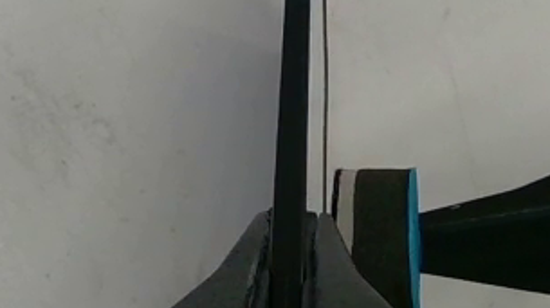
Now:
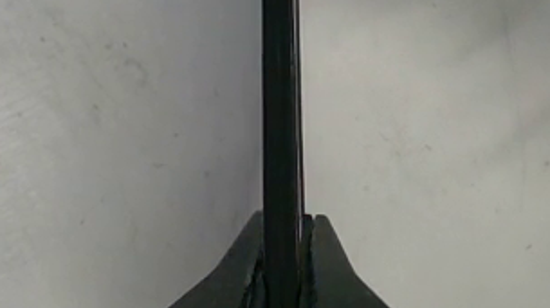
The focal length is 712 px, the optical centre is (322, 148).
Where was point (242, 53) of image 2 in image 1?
[206, 114]
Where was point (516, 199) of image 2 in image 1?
hidden
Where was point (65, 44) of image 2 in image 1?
[35, 103]
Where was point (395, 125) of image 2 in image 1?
hidden
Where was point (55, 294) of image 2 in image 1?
out of view
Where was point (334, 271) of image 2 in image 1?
on the gripper
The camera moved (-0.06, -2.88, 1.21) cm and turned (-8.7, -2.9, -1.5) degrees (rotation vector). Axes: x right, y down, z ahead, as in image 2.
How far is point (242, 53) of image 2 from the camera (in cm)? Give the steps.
In image 1: (206, 114)
Lens distortion: small
Corrected for the turn = (206, 114) rotated by (8.7, 2.9, 1.5) degrees = (243, 2)
Disparity in y = 2 - 53 = -51 px
Pixels from centre = 2 - 148 = -146 px
Depth = (focal length × move down - pixels from centre × move ahead) / disparity = (712 × (-2.88) - (-146) × 1.21) / (-51) = (-2050.56 - (-176.66)) / (-51) = -1873.9 / (-51) = 36.7 cm
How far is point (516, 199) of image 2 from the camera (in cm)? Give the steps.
In image 1: hidden, so can't triangulate
Depth ≈ 44.9 cm
